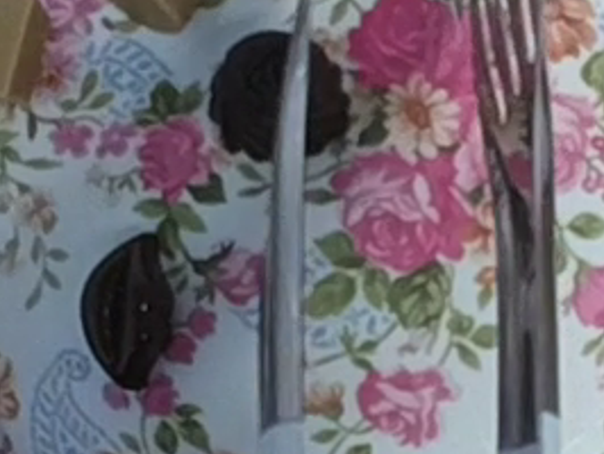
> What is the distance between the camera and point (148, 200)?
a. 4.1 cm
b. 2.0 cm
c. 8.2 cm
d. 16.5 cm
d. 16.5 cm
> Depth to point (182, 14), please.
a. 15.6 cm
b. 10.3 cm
a. 15.6 cm
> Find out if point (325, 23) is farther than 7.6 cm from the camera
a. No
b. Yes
b. Yes
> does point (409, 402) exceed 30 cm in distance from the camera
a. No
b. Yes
a. No
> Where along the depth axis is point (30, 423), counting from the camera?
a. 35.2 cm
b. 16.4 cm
b. 16.4 cm
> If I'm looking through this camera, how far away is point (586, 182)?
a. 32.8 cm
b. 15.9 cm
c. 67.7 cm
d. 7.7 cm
b. 15.9 cm
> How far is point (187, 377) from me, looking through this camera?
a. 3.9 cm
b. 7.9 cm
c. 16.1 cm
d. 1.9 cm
c. 16.1 cm
